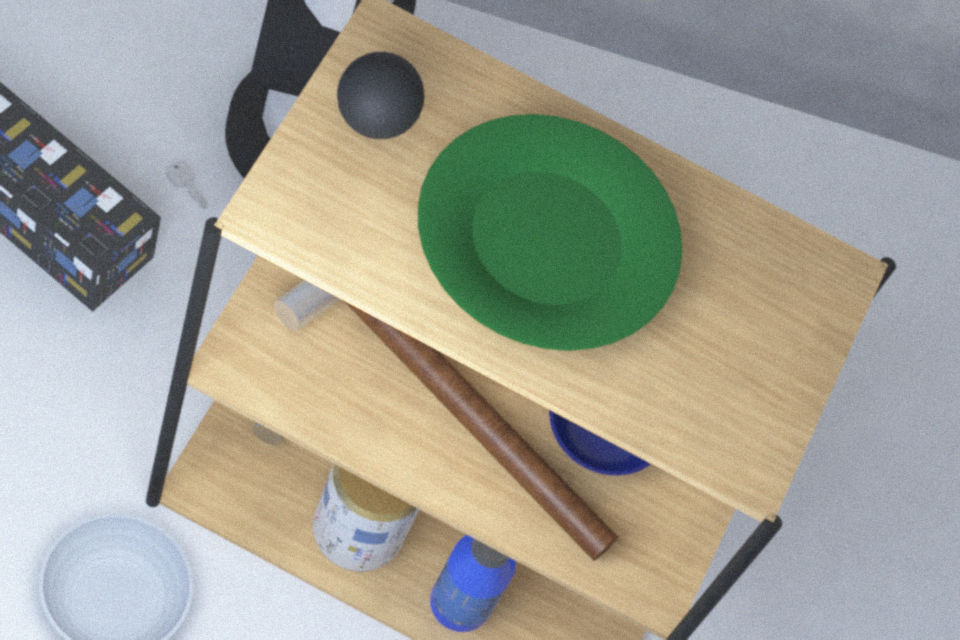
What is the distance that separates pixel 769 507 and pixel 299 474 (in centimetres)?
52.7

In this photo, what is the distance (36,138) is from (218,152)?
17.6 cm

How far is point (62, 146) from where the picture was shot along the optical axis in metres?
1.863

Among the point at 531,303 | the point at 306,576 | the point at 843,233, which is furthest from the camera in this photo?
the point at 843,233

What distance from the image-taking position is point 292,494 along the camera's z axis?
72.01 inches

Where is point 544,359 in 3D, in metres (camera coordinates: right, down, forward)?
(0.041, 0.025, 1.440)

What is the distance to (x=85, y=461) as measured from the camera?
5.946ft

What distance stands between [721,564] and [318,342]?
436mm

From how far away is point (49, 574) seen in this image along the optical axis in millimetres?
1737

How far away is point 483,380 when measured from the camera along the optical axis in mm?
1669

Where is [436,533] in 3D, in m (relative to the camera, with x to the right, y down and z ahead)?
(-0.035, 0.172, 1.840)

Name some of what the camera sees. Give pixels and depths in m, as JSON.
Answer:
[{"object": "plate", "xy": [549, 232], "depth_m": 1.480}, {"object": "hammer", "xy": [470, 416], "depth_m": 1.628}]

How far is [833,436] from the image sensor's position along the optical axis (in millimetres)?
1971

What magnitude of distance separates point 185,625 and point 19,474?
179 millimetres

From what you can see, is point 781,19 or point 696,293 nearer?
point 696,293

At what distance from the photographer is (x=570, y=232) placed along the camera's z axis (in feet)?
4.868

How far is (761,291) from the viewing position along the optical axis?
1.499 meters

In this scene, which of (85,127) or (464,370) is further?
(85,127)
